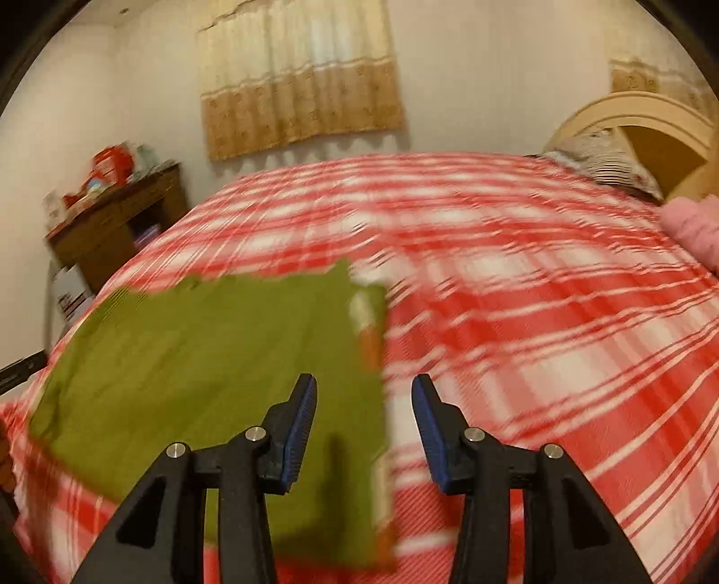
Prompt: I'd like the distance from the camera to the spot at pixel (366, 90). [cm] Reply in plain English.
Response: Seen from the camera, the spot at pixel (366, 90) lies at a depth of 152.7 centimeters.

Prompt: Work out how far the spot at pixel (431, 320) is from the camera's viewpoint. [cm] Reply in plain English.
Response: The camera is separated from the spot at pixel (431, 320) by 23.8 centimeters.

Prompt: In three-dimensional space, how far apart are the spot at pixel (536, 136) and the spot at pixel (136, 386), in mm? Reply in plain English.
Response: The vector from the spot at pixel (536, 136) to the spot at pixel (136, 386) has a length of 2349 millimeters.

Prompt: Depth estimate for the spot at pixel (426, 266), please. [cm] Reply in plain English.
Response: In this image, the depth of the spot at pixel (426, 266) is roughly 32.1 centimeters.

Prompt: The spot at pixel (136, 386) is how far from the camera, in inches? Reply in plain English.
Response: Looking through the camera, the spot at pixel (136, 386) is about 7.3 inches away.

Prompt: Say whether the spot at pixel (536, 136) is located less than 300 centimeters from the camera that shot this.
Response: yes

